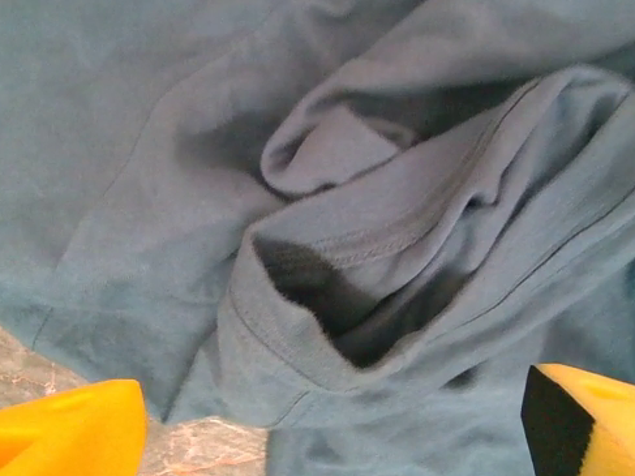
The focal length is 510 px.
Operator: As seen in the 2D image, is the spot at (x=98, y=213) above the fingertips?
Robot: yes
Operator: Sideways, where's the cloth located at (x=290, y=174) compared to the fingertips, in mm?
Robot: left by 13
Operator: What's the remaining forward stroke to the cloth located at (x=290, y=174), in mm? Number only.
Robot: 72
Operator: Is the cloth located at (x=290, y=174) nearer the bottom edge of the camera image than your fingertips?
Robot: no
